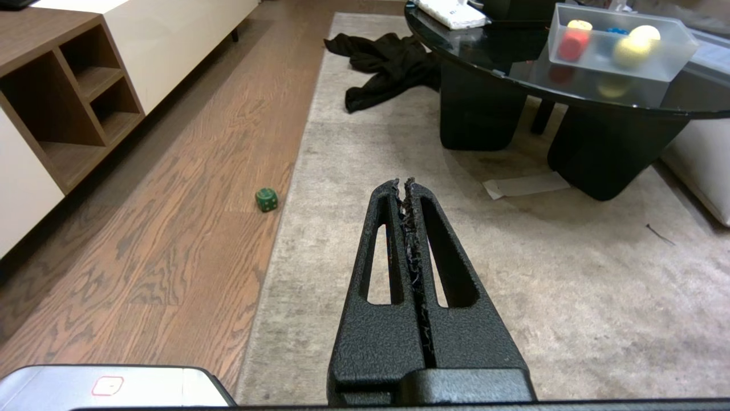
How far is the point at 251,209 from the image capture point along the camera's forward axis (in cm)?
103.0

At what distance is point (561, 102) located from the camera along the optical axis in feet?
2.263

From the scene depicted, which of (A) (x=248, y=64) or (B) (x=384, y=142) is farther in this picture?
(A) (x=248, y=64)

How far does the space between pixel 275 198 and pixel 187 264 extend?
26.8 centimetres

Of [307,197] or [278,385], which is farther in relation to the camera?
[307,197]

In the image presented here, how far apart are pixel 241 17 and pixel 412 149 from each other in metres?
1.151

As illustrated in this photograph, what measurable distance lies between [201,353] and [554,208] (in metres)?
0.960

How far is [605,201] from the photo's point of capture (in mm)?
1089

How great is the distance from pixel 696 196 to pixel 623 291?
52.4 centimetres

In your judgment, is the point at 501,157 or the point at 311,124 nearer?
the point at 501,157

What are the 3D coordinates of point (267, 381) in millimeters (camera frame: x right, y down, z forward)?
(-178, 328, 698)

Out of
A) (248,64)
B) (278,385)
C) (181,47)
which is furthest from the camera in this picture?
(248,64)

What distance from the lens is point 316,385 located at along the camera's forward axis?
0.693 m

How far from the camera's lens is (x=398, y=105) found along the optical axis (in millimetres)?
1457

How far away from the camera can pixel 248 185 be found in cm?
109.8

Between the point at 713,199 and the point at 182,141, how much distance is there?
1.599m

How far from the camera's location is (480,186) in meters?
1.118

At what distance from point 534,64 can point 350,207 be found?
558mm

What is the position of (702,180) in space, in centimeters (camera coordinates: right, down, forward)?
(98.1, -7.2, 107.2)

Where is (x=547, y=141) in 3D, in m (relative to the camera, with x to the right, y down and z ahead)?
(0.637, -0.219, 1.295)

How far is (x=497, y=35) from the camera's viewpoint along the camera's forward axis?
881 mm

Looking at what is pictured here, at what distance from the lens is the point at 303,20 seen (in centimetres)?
212.2

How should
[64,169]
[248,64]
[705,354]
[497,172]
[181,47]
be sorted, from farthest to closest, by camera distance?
[248,64] > [181,47] > [497,172] > [64,169] > [705,354]
